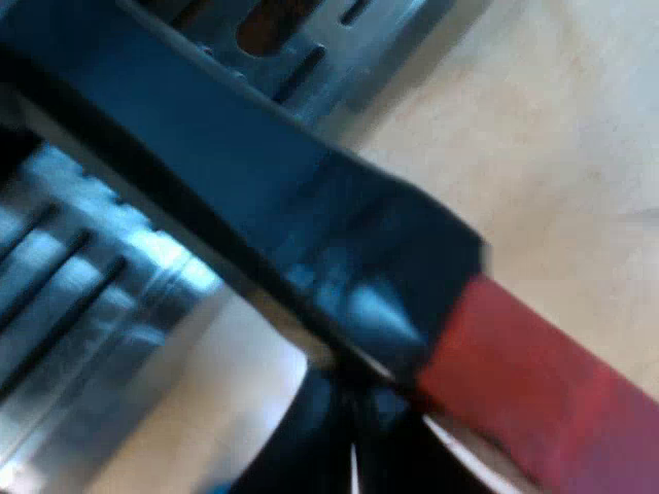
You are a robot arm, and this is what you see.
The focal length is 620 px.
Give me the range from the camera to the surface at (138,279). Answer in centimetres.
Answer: 21.8cm
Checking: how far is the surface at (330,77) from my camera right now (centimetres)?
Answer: 25.1cm
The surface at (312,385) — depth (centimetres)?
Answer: 10.1cm
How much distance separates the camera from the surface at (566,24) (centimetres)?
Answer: 35.4cm
